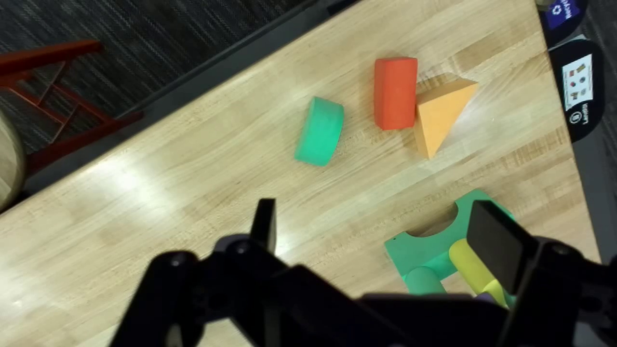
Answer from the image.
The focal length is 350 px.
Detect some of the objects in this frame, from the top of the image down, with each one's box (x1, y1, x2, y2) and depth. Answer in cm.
red wooden chair: [0, 40, 143, 175], 83.4 cm
red rectangular block: [374, 57, 418, 130], 37.9 cm
orange triangular block: [414, 79, 478, 159], 39.8 cm
green arch block: [385, 189, 513, 294], 46.1 cm
green cylinder block: [403, 267, 446, 295], 41.6 cm

